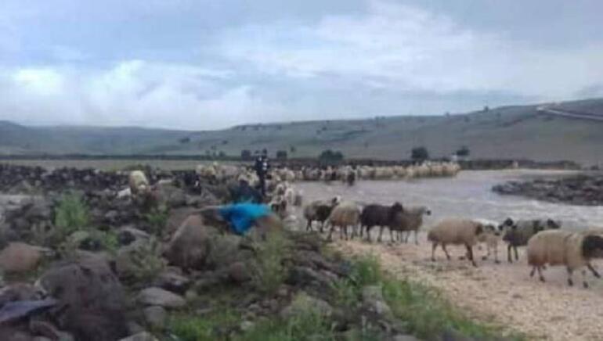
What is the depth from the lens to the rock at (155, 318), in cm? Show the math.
Opposite edges: (143, 315), (167, 315)
True span across the line of sight ~ 25.4 cm
Span in pixels = 167 - 143 = 24 px
Focal length ~ 940 px
Depth = focal length * true span / span in pixels = 940 * 25.4 / 24 = 994.8 cm
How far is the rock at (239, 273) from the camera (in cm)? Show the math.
Opposite edges: (227, 272), (248, 272)
True span across the line of sight ~ 26.9 cm
Span in pixels = 248 - 227 = 21 px
Depth = focal length * true span / span in pixels = 940 * 26.9 / 21 = 1204.1 cm
